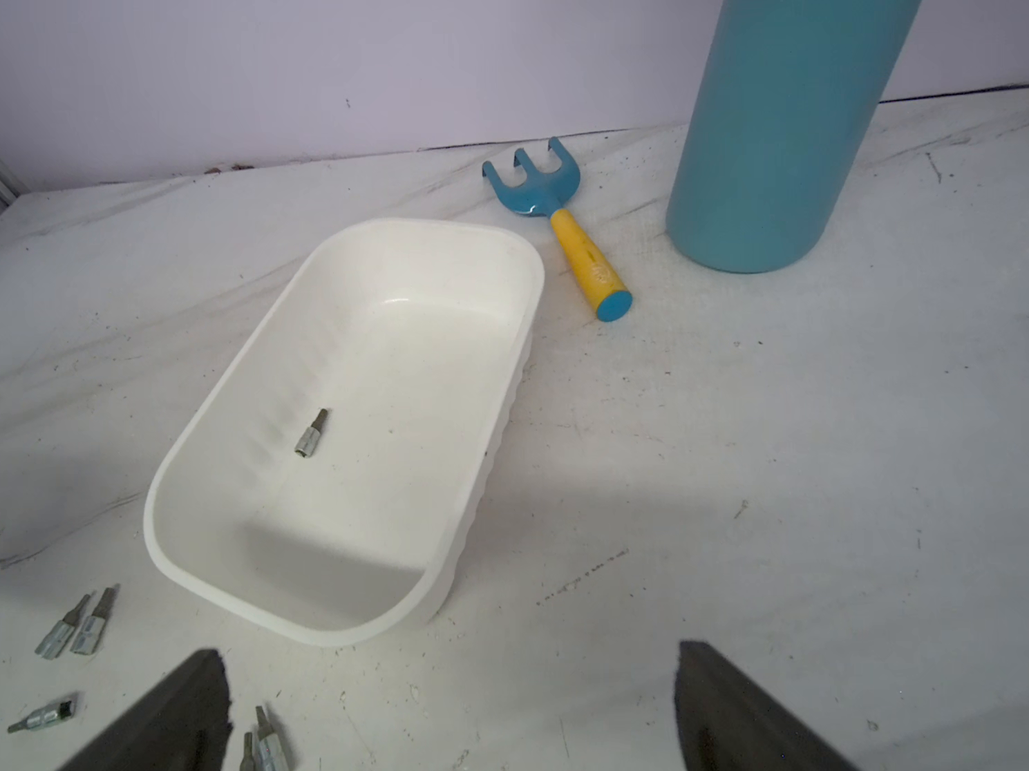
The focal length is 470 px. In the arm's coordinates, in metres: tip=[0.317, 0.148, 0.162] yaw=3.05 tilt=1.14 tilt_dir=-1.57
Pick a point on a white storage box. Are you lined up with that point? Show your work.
White storage box: pixel (323, 542)
Where the gripper would land if lowered vertically: (514, 739)
Gap right in the picture ≈ -0.104 m
Gap up in the picture ≈ 0.090 m
Picture right, in the arm's axes = (cos(yaw), sin(yaw)) = (cos(3.05), sin(3.05)) = (-0.996, 0.091)
Picture up, in the arm's axes = (-sin(yaw), cos(yaw)) = (-0.091, -0.996)
Move = gap right * picture right + gap up * picture up = -0.104 * (-0.996, 0.091) + 0.090 * (-0.091, -0.996) = (0.095, -0.099) m
New position = tip + move = (0.317, 0.148) + (0.095, -0.099) = (0.412, 0.049) m
Length of the move = sqrt(0.095^2 + (-0.099)^2) = 0.137 m
Lined up (within 0.02 m)? 0.137 >= 0.02, so no
